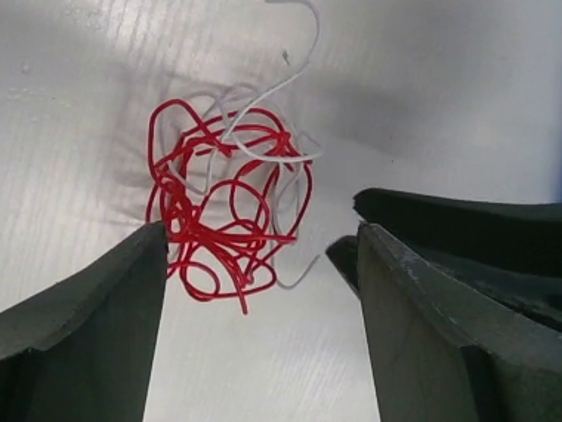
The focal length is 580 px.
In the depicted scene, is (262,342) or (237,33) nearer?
(237,33)

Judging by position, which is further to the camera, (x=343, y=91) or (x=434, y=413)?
(x=343, y=91)

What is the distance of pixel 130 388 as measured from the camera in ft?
0.367

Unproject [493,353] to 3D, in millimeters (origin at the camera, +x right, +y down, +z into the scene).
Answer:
(25, 17, 70)

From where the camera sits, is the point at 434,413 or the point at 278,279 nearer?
the point at 434,413

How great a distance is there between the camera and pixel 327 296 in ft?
1.050

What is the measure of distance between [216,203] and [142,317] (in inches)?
5.51

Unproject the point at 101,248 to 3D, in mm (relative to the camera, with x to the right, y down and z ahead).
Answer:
(-74, 15, 240)

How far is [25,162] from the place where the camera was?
8.26 inches

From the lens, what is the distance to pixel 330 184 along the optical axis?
0.938 feet

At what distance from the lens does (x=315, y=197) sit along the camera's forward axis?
285 mm

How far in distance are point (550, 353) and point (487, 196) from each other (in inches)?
11.68

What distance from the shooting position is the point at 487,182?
345 millimetres

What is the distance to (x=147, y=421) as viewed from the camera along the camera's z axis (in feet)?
0.968

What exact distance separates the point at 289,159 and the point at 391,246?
0.143 m

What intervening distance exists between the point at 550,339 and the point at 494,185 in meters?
0.288

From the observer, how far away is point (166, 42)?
0.216 meters
